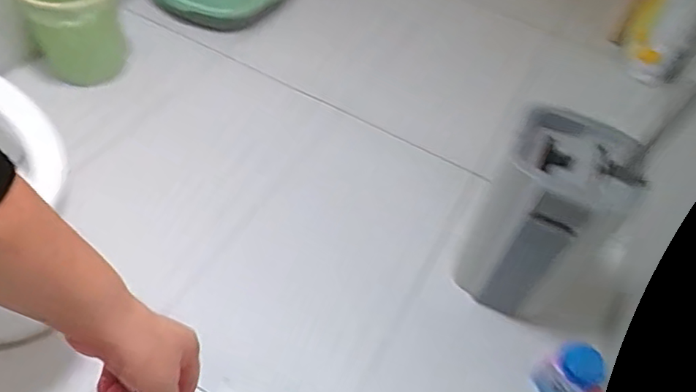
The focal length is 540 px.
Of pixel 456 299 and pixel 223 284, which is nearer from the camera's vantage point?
pixel 456 299

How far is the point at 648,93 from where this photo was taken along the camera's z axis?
140.5 cm

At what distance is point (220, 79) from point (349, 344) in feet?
2.633

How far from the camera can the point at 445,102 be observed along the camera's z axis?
1860mm

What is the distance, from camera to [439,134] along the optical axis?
6.235ft

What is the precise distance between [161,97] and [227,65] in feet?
0.655

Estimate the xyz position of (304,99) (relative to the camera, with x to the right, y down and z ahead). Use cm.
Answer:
(-11.6, -25.7, 144.6)

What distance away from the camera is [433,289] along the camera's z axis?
115.8 centimetres

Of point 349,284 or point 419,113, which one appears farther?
point 419,113

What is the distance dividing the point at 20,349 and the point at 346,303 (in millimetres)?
642

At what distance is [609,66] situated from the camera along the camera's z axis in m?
1.487

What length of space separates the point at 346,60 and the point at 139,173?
3.195 ft

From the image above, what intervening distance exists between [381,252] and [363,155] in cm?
27.5

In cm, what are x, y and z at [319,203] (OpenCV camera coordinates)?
(-7.2, 2.0, 137.6)

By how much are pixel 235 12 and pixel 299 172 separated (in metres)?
0.506

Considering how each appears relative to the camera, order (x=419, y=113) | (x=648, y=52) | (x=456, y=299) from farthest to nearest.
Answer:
(x=419, y=113) > (x=648, y=52) > (x=456, y=299)

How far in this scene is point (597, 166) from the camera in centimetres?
85.2

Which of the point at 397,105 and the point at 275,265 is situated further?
the point at 397,105

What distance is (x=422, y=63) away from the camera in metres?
1.885

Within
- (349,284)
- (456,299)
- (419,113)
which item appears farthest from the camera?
(419,113)

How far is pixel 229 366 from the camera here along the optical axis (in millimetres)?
1156

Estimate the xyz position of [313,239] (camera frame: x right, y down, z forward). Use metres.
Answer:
(-0.085, 0.106, 1.319)

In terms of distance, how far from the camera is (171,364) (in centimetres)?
40.2
